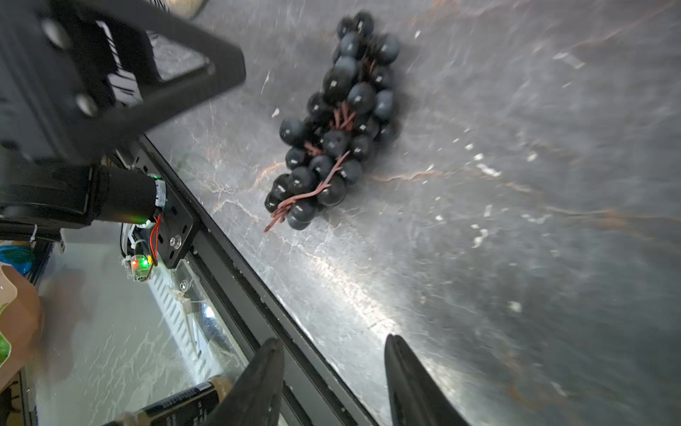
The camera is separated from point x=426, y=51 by 18.6 cm.
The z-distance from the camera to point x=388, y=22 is 20.6 cm.
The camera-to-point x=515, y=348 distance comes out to 13.5 cm.
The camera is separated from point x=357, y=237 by 19.0 cm.
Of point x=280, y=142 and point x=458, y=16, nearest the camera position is point x=458, y=16.
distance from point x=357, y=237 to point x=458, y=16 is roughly 17.4 cm
